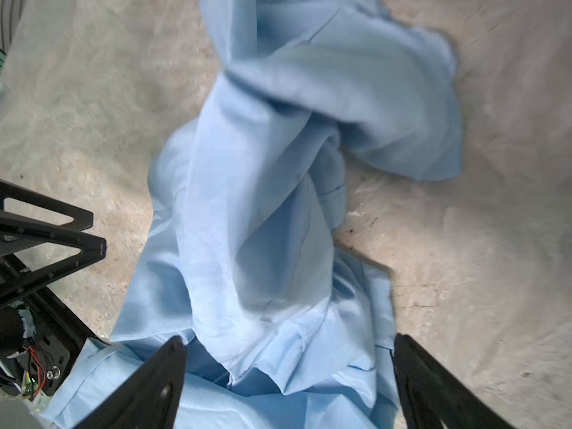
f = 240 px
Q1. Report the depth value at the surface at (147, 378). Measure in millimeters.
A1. 71mm from the camera.

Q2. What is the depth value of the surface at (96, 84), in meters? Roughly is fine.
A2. Roughly 0.33m.

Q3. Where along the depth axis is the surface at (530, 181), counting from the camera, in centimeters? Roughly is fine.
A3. 20cm.

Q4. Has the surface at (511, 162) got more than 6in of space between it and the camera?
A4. yes

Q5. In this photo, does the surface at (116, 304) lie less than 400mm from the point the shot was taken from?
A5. yes

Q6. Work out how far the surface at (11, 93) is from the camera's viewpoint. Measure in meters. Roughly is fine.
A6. The surface at (11, 93) sits about 0.38m away.

